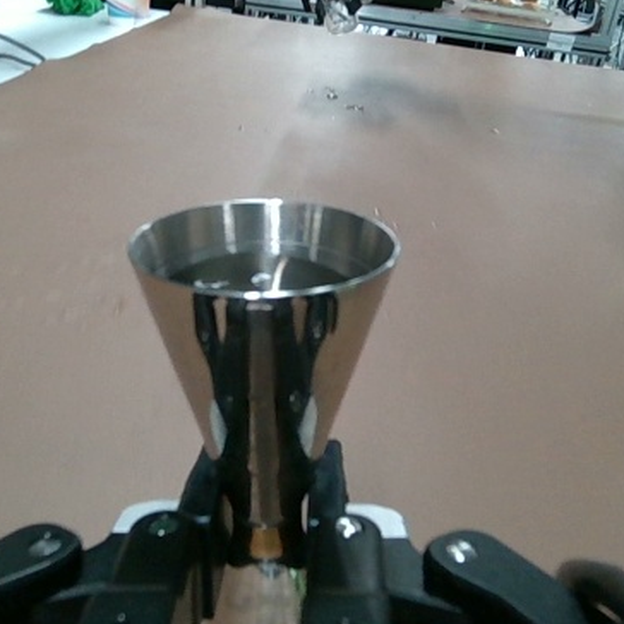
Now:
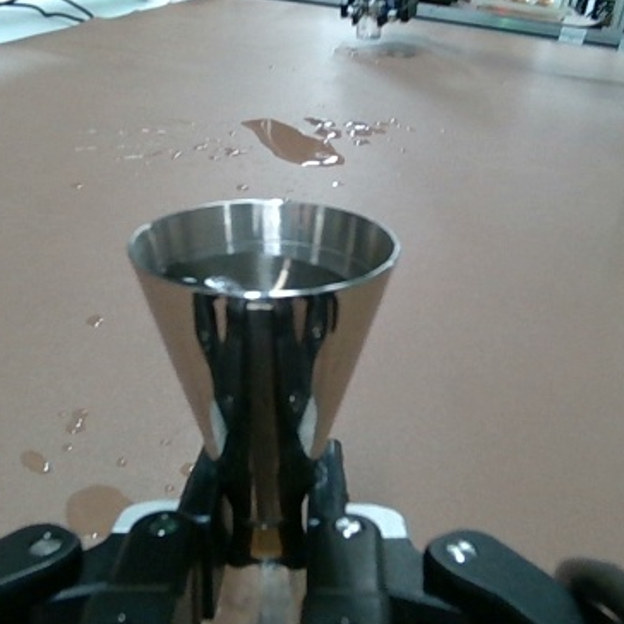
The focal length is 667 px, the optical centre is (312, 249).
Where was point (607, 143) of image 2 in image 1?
[615, 226]
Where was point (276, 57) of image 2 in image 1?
[247, 109]
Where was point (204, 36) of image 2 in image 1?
[168, 81]
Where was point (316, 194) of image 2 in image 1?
hidden
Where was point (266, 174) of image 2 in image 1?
hidden
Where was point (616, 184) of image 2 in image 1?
out of view
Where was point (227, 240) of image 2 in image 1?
moved
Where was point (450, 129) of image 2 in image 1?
[440, 219]
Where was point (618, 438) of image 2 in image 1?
out of view
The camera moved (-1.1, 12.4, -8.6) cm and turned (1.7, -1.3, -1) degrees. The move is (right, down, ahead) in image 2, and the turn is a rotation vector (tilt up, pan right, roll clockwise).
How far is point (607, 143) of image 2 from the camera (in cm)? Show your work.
Same point in image 1: (615, 226)
Lens distortion: small
Without the rotation = (615, 226) rotated by (-1.7, 1.3, 1) degrees = (633, 251)
Parallax in y = 251 - 143 = 108 px
Pixels from centre = 251 - 249 = 2 px
Depth = (focal length · move down - pixels from centre · move ahead) / parallax = (667 · 12.4 - 2 · (-8.6)) / 108 = (8270.8 - (-17.2)) / 108 = 8288 / 108 = 76.7 cm
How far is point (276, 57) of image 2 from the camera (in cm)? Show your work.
Same point in image 1: (247, 109)
Lens distortion: small
Without the rotation = (247, 109) rotated by (-1.7, 1.3, 1) degrees = (265, 129)
Parallax in y = 129 - 57 = 72 px
Pixels from centre = 129 - 249 = -120 px
Depth = (focal length · move down - pixels from centre · move ahead) / parallax = (667 · 12.4 - (-120) · (-8.6)) / 72 = (8270.8 - 1032) / 72 = 7238.8 / 72 = 100.5 cm
